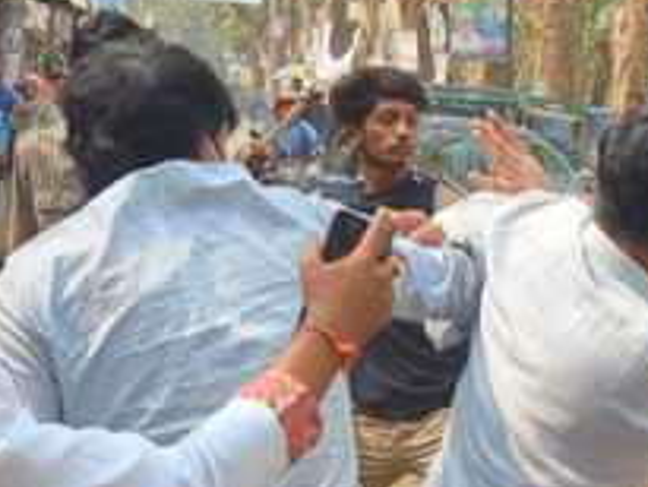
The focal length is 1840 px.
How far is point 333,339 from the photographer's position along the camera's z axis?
2117 millimetres

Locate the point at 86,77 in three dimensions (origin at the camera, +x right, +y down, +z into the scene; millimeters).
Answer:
(-353, -246, 2771)

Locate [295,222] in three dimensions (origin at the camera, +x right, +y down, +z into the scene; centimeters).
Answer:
(-4, -3, 265)

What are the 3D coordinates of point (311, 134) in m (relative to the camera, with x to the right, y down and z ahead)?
(-0.08, -0.67, 11.38)

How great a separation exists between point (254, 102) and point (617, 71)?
19970mm

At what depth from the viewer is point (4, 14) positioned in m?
14.3

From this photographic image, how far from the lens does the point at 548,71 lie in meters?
12.7

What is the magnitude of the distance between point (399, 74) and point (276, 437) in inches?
141

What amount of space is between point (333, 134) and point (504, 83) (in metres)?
7.94

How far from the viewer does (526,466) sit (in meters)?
2.77

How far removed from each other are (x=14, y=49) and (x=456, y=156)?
6.55 meters

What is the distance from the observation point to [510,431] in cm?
280

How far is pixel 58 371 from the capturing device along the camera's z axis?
2.60 metres

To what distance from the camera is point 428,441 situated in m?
4.91

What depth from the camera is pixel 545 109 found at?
33.2 feet

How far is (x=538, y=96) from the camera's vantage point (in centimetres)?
1115

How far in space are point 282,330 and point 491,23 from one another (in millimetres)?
10779

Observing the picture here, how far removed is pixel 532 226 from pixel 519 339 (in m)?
0.26
